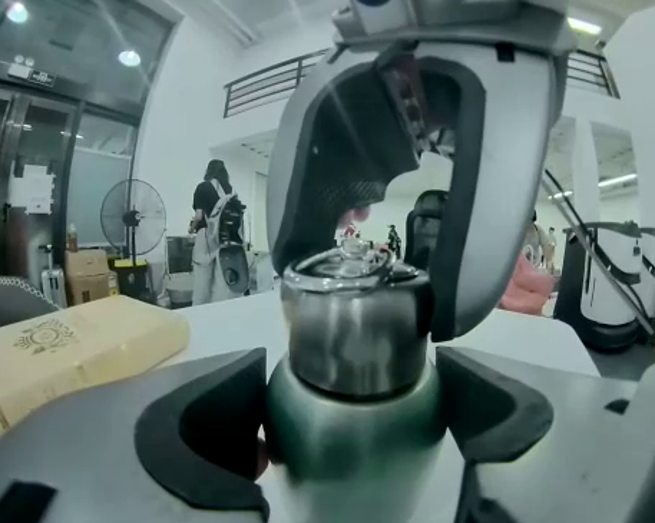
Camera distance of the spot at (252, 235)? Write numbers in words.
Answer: Four hundred twenty-one centimetres
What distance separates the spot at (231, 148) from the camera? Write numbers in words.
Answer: Three hundred twenty-seven centimetres
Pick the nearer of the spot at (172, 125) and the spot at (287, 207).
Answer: The spot at (287, 207)
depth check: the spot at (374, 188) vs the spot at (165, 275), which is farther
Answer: The spot at (165, 275)
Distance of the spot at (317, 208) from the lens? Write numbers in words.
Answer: Ten centimetres
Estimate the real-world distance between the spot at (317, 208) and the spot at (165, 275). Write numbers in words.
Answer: Two hundred eighty-four centimetres
